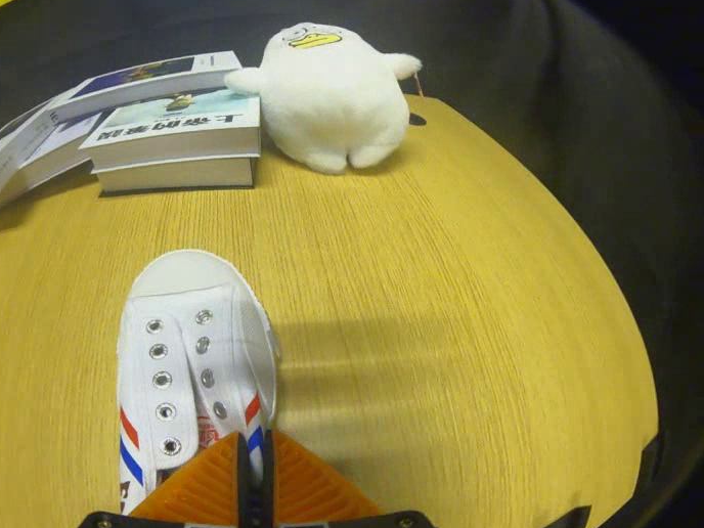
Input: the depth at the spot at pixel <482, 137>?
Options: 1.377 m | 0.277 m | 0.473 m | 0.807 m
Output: 0.473 m
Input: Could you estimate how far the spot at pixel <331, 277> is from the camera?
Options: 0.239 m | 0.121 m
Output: 0.239 m
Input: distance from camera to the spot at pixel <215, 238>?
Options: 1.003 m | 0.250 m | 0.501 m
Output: 0.250 m
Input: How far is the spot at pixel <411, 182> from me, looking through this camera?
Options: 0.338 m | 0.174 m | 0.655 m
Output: 0.338 m
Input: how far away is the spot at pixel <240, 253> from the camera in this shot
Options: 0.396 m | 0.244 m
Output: 0.244 m
